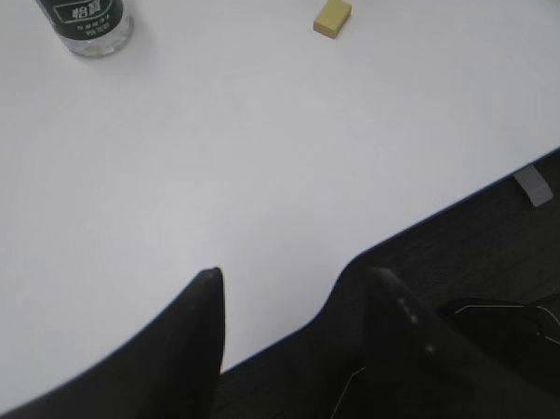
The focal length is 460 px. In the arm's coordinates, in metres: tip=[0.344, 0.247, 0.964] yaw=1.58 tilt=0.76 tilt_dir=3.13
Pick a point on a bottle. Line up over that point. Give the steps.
Bottle: at (79, 9)
Spot straight below the gripper: (283, 346)
Gap right in the picture ≈ -0.146 m
Gap up in the picture ≈ 0.221 m
Picture right, in the arm's axes = (cos(yaw), sin(yaw)) = (cos(1.58), sin(1.58)) = (-0.009, 1.000)
Picture up, in the arm's axes = (-sin(yaw), cos(yaw)) = (-1.000, -0.009)
Move = gap right × picture right + gap up × picture up = -0.146 × (-0.009, 1.000) + 0.221 × (-1.000, -0.009) = (-0.220, -0.148) m
Goal = tip + move = (0.344, 0.247) + (-0.220, -0.148) = (0.124, 0.099) m
Distance to move = √((-0.220)² + (-0.148)²) = 0.265 m
Lined up already (within 0.02 m)? 0.265 ≥ 0.02, so no
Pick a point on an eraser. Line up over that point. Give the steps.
Eraser: at (331, 15)
Spot straight below the gripper: (283, 346)
Gap right in the picture ≈ 0.038 m
Gap up in the picture ≈ 0.262 m
Picture right, in the arm's axes = (cos(yaw), sin(yaw)) = (cos(1.58), sin(1.58)) = (-0.009, 1.000)
Picture up, in the arm's axes = (-sin(yaw), cos(yaw)) = (-1.000, -0.009)
Move = gap right × picture right + gap up × picture up = 0.038 × (-0.009, 1.000) + 0.262 × (-1.000, -0.009) = (-0.262, 0.036) m
Goal = tip + move = (0.344, 0.247) + (-0.262, 0.036) = (0.082, 0.283) m
Distance to move = √((-0.262)² + 0.036²) = 0.264 m
Lined up already (within 0.02 m)? 0.264 ≥ 0.02, so no
